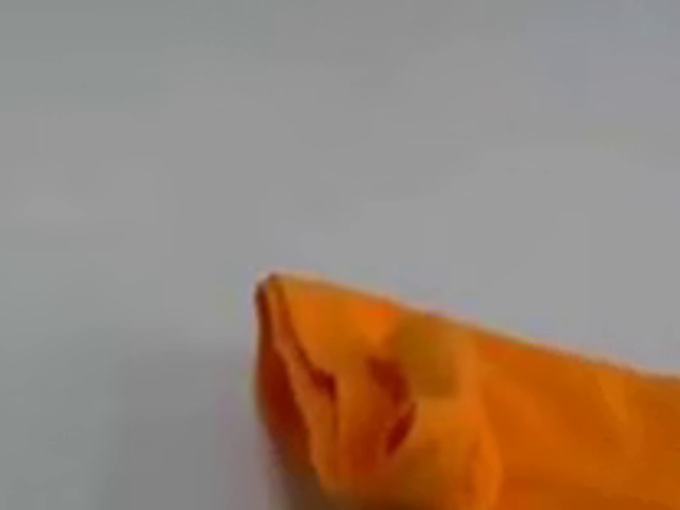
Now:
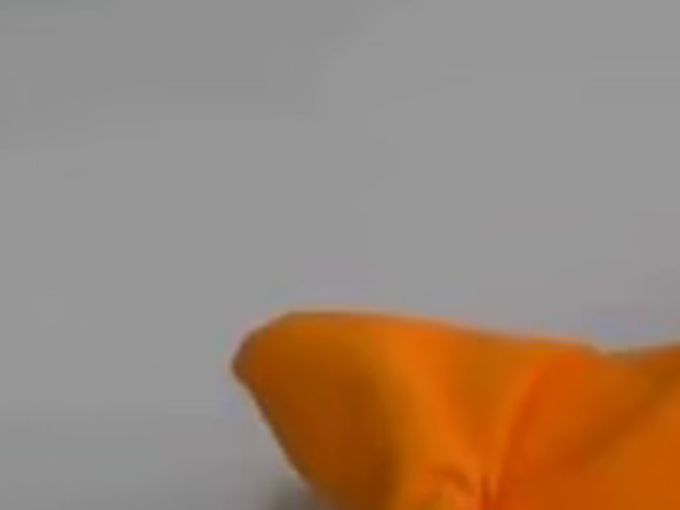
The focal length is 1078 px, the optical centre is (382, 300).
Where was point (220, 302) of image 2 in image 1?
[4, 84]
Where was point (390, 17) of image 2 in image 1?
out of view
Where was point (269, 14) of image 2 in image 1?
out of view
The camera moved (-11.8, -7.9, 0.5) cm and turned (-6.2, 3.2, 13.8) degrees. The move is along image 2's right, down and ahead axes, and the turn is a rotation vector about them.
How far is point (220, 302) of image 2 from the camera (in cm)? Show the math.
Same point in image 1: (4, 84)
Lens distortion: small
Without the rotation = (4, 84) rotated by (6.2, -3.2, -13.8) degrees = (-132, 64)
Shift in x = -132 - 220 = -352 px
Pixels from centre = -132 - 382 = -514 px
Depth = (focal length * move right - pixels from centre * move ahead) / shift = (1078 * (-11.8) - (-514) * 0.5) / (-352) = (-12720.4 - (-257)) / (-352) = -12463.4 / (-352) = 35.4 cm
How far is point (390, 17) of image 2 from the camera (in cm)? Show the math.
Same point in image 1: out of view, so can't triangulate
Depth by eye ≈ 51.4 cm
